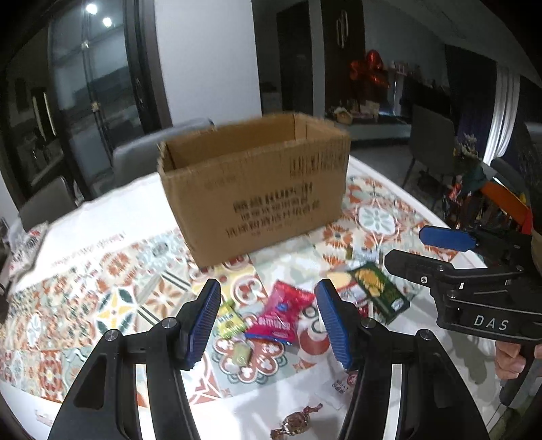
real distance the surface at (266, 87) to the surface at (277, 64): 46.6 cm
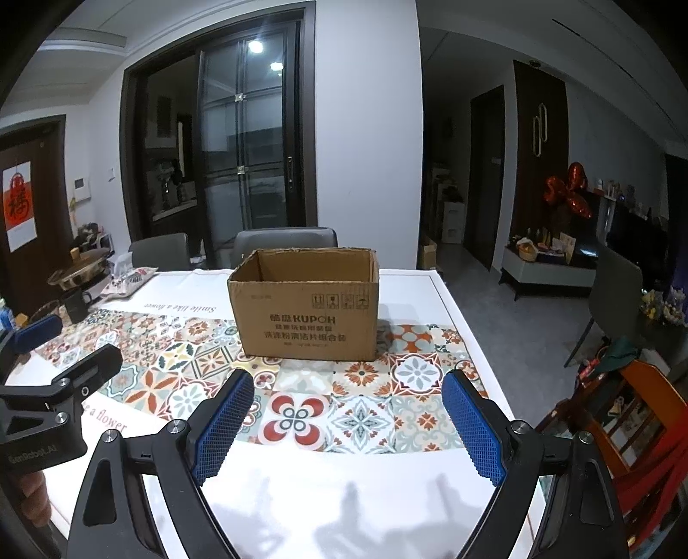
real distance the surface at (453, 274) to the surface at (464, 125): 222.6 cm
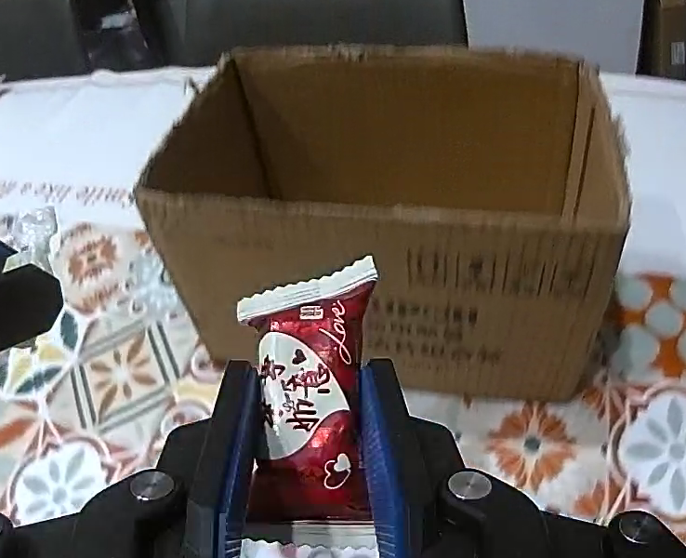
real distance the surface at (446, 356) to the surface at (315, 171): 18.1 cm
